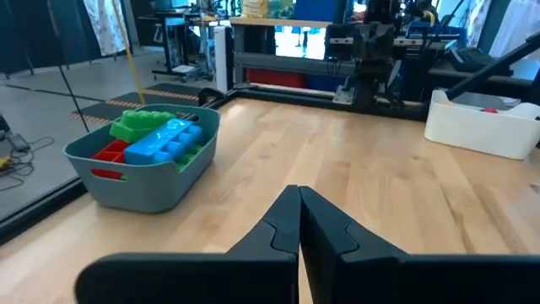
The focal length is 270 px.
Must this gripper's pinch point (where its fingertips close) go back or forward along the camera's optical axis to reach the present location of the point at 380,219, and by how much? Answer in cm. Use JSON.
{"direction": "forward", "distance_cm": 24.1}

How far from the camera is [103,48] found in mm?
5109

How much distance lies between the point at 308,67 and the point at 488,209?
6.579ft

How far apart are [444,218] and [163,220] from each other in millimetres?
361

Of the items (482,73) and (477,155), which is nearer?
(477,155)

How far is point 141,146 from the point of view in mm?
364

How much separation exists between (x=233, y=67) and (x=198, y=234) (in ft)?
8.15

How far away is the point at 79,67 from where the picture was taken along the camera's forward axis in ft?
16.70

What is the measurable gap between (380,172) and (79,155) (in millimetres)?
438

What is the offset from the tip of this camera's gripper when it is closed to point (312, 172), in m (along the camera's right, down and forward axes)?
(0.056, 0.010, 0.341)

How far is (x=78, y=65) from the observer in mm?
5028

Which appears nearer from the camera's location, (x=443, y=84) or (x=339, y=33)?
(x=339, y=33)

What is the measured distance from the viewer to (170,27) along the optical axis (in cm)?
434.0

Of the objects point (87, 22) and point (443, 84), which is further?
point (87, 22)

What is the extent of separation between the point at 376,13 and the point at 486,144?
0.33m

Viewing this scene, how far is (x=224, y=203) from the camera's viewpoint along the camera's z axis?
1.220 feet

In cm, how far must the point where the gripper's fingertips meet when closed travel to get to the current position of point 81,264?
28.0

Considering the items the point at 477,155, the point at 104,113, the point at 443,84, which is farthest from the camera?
the point at 104,113

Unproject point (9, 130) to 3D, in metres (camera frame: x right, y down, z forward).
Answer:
(-2.435, -0.228, 2.509)

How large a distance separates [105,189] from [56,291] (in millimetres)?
114

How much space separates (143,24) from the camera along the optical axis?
16.470ft

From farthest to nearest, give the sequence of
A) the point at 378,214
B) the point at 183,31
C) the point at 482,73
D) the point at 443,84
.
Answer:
the point at 183,31 → the point at 443,84 → the point at 482,73 → the point at 378,214

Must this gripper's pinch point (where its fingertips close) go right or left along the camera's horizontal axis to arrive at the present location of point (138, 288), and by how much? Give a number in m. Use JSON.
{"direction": "left", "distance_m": 0.028}

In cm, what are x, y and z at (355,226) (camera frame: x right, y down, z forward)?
(2.2, 1.9, 7.1)

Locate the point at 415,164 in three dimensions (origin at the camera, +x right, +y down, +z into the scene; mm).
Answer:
(255, 16, 485)

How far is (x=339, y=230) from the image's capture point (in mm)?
68

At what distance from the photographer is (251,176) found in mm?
435
